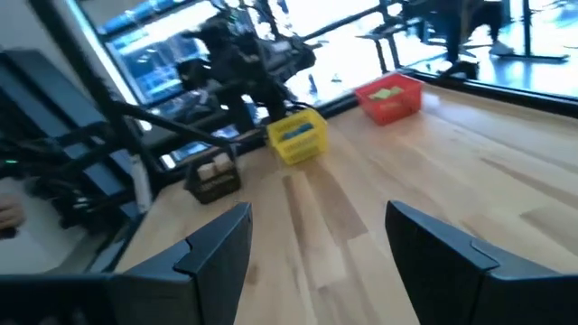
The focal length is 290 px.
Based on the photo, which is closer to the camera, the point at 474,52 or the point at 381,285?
the point at 381,285

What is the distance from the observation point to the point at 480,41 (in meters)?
2.777

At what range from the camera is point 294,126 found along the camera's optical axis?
707 mm

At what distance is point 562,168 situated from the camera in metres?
0.335

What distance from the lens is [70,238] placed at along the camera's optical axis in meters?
2.617

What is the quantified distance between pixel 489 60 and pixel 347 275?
11.971 feet

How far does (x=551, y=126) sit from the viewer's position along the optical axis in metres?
0.405

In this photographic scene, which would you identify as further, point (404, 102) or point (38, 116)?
point (38, 116)

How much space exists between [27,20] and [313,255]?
3.654m

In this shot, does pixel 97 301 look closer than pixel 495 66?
Yes

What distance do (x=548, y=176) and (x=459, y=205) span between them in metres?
0.103

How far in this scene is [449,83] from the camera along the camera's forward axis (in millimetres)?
641

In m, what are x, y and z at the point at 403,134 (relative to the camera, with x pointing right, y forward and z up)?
(0.200, 0.542, 0.052)

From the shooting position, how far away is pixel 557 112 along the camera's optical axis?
42.4cm

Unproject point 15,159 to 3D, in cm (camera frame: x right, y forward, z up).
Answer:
(-66.8, 69.4, 0.8)

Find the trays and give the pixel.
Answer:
(296,136)

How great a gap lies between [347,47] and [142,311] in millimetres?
4132

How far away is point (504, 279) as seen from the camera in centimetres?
5.4
